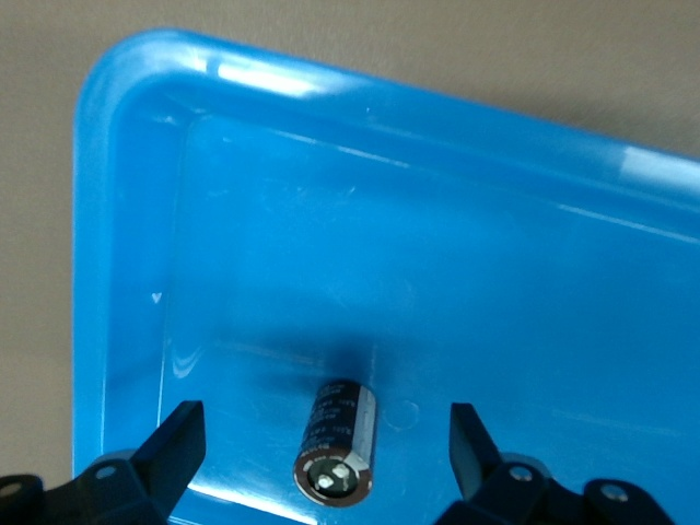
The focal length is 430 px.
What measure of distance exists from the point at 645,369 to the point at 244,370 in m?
0.17

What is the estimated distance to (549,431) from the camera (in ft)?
0.61

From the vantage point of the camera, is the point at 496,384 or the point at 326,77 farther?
the point at 496,384

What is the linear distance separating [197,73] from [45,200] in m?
0.10

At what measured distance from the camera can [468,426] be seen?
0.13m

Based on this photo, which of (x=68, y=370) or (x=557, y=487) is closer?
(x=557, y=487)

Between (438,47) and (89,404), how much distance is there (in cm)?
19.1

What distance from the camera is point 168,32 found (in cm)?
12.4

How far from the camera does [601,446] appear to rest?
18.6 centimetres

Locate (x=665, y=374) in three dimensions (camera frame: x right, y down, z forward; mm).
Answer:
(127, 44, 172)

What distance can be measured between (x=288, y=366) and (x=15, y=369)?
0.14 metres

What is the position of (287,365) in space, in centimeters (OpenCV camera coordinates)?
(-2.9, 4.4, 18.8)

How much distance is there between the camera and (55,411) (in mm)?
210

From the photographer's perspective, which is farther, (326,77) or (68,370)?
(68,370)

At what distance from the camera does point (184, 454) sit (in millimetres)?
134

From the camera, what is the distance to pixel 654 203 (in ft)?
0.44

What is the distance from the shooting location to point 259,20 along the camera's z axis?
145mm
